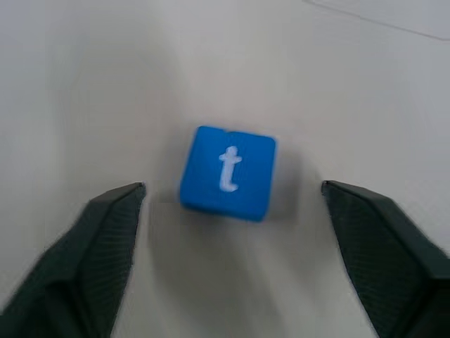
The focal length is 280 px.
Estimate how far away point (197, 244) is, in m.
0.11
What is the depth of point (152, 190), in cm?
11.8
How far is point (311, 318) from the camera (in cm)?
9.6
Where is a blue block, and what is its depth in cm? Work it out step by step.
Pixel: (227, 177)
Edge pixels: (186, 165), (270, 180)
Span in the image = sqrt((270 - 186)^2 + (180 - 165)^2) = 85 px
True span ≈ 3.2 cm
Depth = focal length * true span / span in the image = 280 * 3.2 / 85 = 10.5 cm
